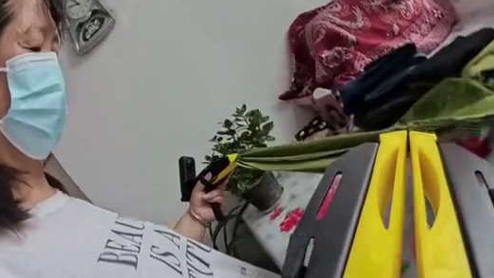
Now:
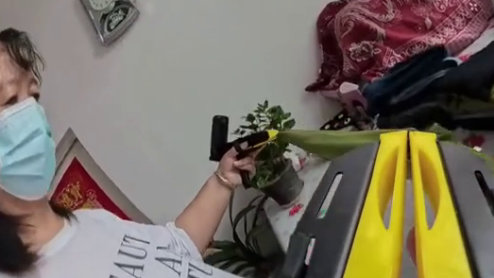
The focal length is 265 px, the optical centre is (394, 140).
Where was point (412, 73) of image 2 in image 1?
[384, 70]
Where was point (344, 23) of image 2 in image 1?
[316, 31]
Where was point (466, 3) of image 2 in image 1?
[430, 10]
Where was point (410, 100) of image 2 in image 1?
[384, 96]
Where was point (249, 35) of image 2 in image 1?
[223, 46]
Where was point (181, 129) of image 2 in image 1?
[156, 140]
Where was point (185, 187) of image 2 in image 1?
[161, 201]
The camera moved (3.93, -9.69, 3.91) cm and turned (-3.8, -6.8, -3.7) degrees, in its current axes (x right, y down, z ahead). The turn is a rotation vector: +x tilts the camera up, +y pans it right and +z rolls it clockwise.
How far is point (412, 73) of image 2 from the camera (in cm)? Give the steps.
In image 1: (384, 70)
Lens distortion: small
Corrected for the turn = (384, 70) rotated by (3.8, 6.8, 3.7) degrees = (421, 51)
Parallax in y = 51 - 73 = -22 px
Pixels from centre = 51 - 140 = -89 px
Depth = (focal length × move down - pixels from centre × move ahead) / parallax = (265 × (-9.69) - (-89) × 3.91) / (-22) = (-2567.85 - (-347.99)) / (-22) = -2219.86 / (-22) = 100.9 cm
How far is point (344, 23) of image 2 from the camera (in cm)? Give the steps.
In image 1: (316, 31)
Lens distortion: too large to triangulate
Estimated depth ≈ 140.3 cm
